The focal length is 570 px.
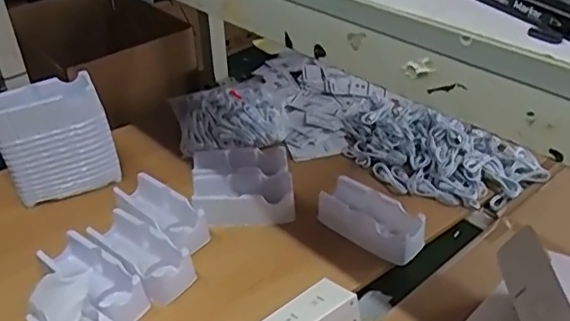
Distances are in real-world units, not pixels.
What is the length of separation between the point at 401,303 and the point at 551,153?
48.5 cm

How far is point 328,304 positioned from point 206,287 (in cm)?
19.0

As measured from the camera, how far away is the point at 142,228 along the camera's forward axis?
2.748ft

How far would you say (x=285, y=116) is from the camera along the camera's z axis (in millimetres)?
1115

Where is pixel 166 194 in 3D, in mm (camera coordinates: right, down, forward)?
(-192, 54, 923)

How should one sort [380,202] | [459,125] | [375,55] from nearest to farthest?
[375,55] < [380,202] < [459,125]

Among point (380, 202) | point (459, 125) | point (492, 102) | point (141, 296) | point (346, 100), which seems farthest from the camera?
point (346, 100)

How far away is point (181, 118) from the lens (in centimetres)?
109.9

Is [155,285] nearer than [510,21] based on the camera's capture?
No

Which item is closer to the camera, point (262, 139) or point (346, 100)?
point (262, 139)

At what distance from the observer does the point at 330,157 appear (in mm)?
1065

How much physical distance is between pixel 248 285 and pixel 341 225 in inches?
6.96

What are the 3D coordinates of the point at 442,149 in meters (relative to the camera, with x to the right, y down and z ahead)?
(0.277, -0.020, 1.003)

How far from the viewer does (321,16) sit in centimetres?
42.2

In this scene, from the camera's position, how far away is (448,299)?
0.780 meters

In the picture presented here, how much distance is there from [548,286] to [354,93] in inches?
27.57

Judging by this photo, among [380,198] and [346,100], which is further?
[346,100]

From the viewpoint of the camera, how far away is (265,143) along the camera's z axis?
106.8 cm

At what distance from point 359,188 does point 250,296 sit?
24.8 centimetres

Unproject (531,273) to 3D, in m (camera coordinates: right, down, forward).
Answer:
(0.285, 0.131, 0.659)

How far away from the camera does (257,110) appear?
1.102 m

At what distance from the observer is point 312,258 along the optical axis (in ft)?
2.737

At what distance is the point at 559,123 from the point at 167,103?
945 mm
